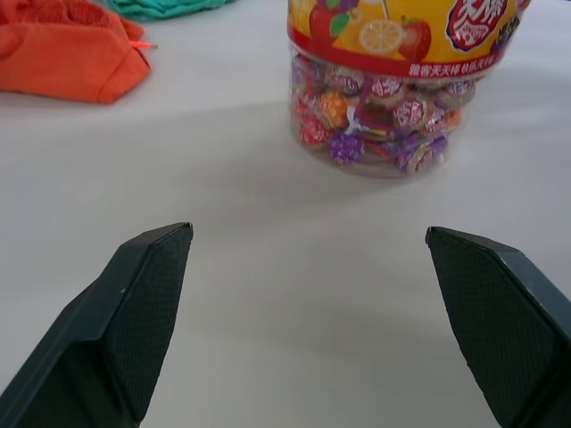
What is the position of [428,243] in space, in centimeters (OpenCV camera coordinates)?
(4.3, 0.9, 10.6)

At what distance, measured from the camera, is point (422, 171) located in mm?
244

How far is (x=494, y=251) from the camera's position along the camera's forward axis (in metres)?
0.074

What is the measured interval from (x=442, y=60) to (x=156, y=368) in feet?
0.631

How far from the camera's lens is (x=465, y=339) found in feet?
0.268

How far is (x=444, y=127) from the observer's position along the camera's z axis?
0.222 meters

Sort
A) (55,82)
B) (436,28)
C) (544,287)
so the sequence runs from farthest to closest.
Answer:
(55,82) > (436,28) > (544,287)

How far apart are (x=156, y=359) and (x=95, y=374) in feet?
0.055

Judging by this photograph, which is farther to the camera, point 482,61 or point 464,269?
point 482,61

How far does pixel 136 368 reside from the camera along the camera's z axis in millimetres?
65

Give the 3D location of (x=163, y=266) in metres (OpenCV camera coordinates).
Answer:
(-0.027, 0.011, 0.078)

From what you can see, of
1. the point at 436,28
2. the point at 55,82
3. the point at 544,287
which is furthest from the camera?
the point at 55,82

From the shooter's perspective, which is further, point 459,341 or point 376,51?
point 376,51

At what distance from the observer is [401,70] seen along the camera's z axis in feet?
0.623

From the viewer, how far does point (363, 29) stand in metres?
0.183

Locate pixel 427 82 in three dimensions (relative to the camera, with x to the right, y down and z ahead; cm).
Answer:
(7.9, -7.3, 19.4)

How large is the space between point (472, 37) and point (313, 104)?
0.097 meters

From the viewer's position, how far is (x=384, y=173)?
24.3 centimetres

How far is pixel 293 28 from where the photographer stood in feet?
0.697

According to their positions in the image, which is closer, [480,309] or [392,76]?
[480,309]

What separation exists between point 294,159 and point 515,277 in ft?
0.674

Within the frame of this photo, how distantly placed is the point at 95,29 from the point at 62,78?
53 mm
